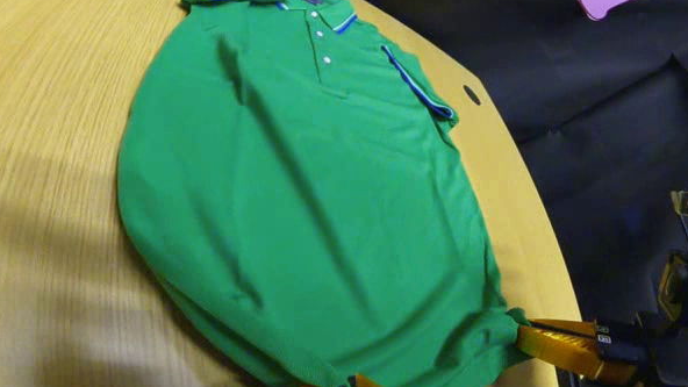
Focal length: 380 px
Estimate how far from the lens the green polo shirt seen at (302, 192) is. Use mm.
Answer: 220mm.
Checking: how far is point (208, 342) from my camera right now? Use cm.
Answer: 14.1cm.
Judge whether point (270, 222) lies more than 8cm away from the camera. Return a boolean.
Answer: True
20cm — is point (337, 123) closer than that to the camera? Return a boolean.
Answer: False
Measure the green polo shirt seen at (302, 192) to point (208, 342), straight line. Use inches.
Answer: 4.4in.
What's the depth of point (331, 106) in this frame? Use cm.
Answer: 29.3cm.
